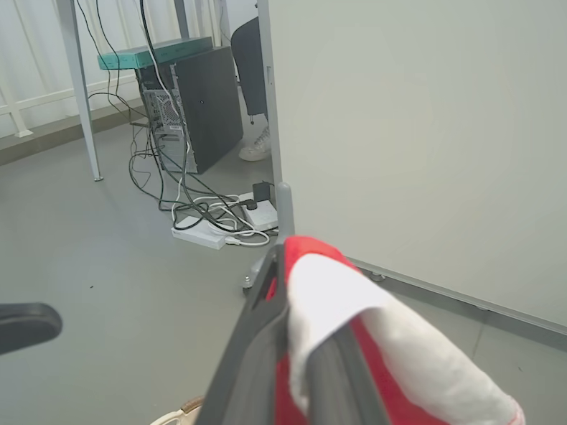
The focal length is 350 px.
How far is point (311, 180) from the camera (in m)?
0.82
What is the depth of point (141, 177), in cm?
157.6
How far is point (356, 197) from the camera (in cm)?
77.0
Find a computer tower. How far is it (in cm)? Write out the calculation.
Pixel: (197, 76)
Opposite edges: (183, 57), (205, 170)
Apparent size = √((205 − 183)² + (170 − 57)²) = 115 px
Real size ≈ 47.0 cm
Distance from the camera = focal length × real size ÷ apparent size = 350 × 47.0 ÷ 115 = 143.0 cm
